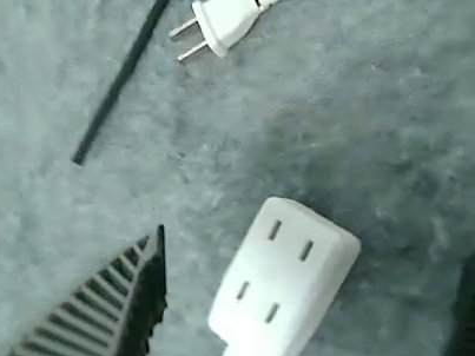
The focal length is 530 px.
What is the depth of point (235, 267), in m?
0.17
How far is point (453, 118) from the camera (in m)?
0.17
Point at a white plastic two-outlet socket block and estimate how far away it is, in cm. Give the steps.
Location: (281, 281)
Endpoints: (230, 266), (322, 318)
Size in pixels = √((322 − 230)² + (318 − 266)²) = 106 px
Actual size ≈ 3.4 cm
Distance = focal length × actual size / size in pixels = 530 × 3.4 / 106 = 17.0 cm
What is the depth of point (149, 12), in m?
0.25
